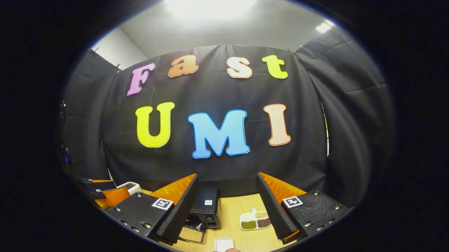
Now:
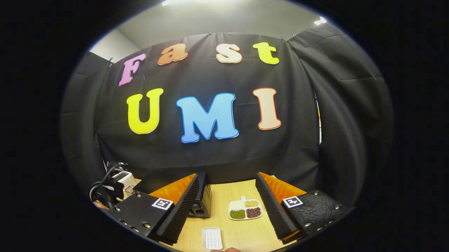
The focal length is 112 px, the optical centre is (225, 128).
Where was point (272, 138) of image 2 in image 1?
[282, 153]
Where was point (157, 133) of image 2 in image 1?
[168, 147]
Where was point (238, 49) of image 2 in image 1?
[247, 63]
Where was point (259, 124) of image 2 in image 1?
[270, 140]
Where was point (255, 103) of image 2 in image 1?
[266, 120]
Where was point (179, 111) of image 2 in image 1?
[190, 127]
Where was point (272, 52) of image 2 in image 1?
[280, 66]
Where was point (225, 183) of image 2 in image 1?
[236, 197]
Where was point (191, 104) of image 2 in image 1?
[203, 120]
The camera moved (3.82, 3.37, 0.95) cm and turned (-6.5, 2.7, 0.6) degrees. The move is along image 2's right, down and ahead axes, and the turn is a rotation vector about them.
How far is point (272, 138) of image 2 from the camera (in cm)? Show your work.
In image 1: (282, 153)
Lens distortion: too large to triangulate
Depth ≈ 65.2 cm
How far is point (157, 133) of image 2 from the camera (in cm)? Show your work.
In image 1: (168, 147)
Lens distortion: too large to triangulate
Depth ≈ 58.9 cm
